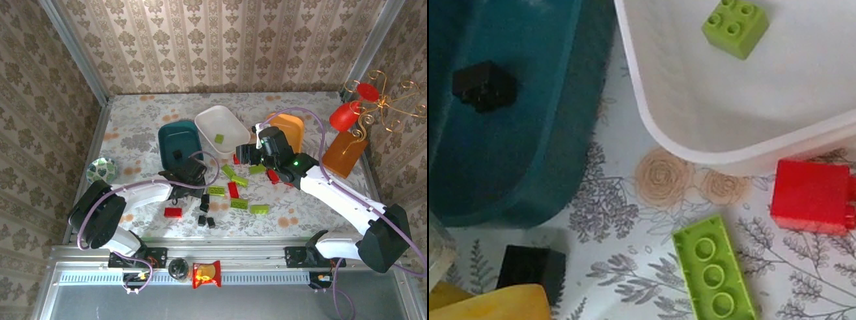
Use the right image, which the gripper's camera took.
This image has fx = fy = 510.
Q: how wide is the black lego located at (485, 84), more than 0.03 m?
A. No
B. Yes
A: B.
Q: Does the lime lego located at (735, 25) stretch wider than 0.068 m?
A. Yes
B. No
A: B.
Q: From the camera, how far is the red lego located at (814, 196)?
A. 0.175 m
B. 0.264 m
A: B.
Q: Tell me the distance between the black lego located at (485, 84) and the lime lego located at (735, 25).
A. 0.052 m
B. 0.079 m
C. 0.181 m
D. 0.120 m
A: C.
Q: At what distance from the camera does the lime lego located at (735, 25) appear?
A. 0.073 m
B. 0.155 m
C. 0.694 m
D. 0.328 m
A: D.
